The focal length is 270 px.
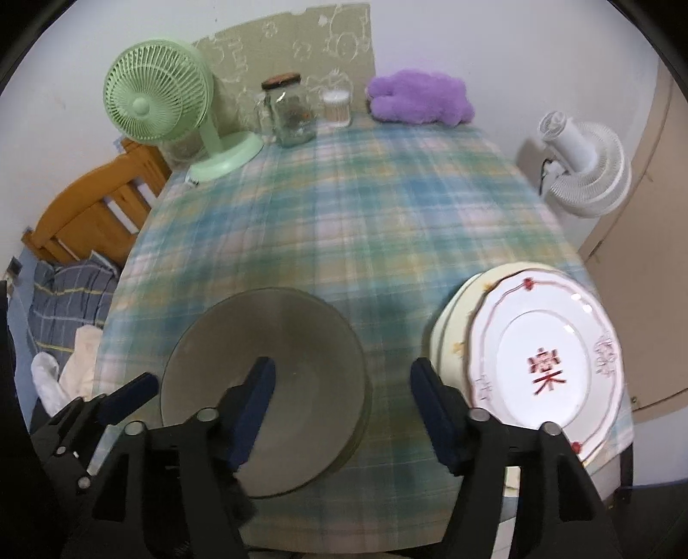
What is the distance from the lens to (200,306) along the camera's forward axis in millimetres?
280

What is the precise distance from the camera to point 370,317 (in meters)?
0.250

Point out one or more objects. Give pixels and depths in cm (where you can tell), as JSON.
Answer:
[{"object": "white fan", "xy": [585, 168]}, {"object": "grey-green bowl", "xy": [300, 344], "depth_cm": 15.3}, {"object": "purple plush", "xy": [419, 99], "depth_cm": 39.7}, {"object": "green fan", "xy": [158, 94]}, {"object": "plaid-clothed table", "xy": [366, 206], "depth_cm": 32.8}, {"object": "red character", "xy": [546, 357], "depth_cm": 17.9}]

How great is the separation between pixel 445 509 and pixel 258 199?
0.437 m

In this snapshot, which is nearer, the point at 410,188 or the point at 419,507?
the point at 419,507

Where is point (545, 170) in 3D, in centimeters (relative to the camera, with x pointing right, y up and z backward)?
(50.0, 30.3, -45.5)

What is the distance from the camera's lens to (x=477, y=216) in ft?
0.987

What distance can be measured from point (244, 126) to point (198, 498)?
0.659 m

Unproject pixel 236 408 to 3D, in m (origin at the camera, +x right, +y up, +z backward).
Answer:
(-0.035, -0.038, -0.078)

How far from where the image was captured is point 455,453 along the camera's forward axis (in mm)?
63

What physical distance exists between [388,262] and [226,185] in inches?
12.64

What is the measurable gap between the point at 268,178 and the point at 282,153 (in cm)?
8.2

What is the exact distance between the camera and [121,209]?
584 millimetres

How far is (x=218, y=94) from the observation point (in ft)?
1.348

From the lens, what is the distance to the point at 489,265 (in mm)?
263

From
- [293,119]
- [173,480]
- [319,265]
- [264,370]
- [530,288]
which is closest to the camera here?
[173,480]

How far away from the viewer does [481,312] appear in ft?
0.610

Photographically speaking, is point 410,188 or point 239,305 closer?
point 239,305
